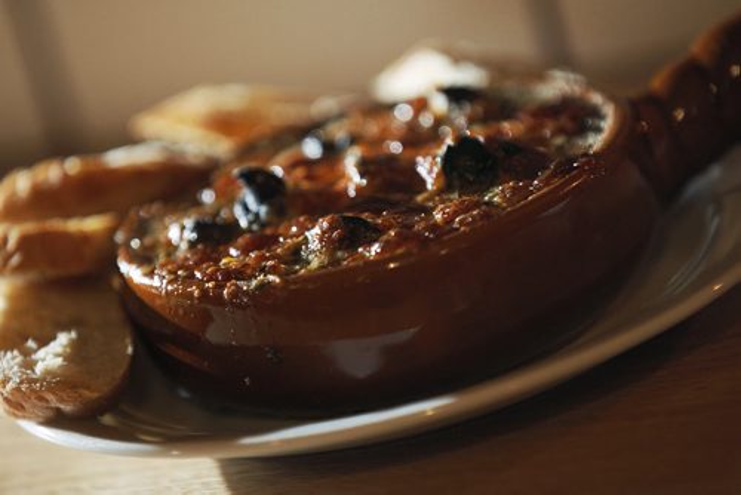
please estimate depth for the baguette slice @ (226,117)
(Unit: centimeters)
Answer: 58.1 centimetres.
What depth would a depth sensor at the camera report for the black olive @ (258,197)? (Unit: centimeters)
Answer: It's about 43.5 centimetres away.
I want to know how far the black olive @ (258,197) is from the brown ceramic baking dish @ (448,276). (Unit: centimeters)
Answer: Around 7.5 centimetres, point to point.
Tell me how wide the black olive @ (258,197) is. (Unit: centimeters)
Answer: Looks like 1.7 centimetres.
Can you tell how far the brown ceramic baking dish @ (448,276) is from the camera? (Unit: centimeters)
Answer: I'd estimate 38.3 centimetres.
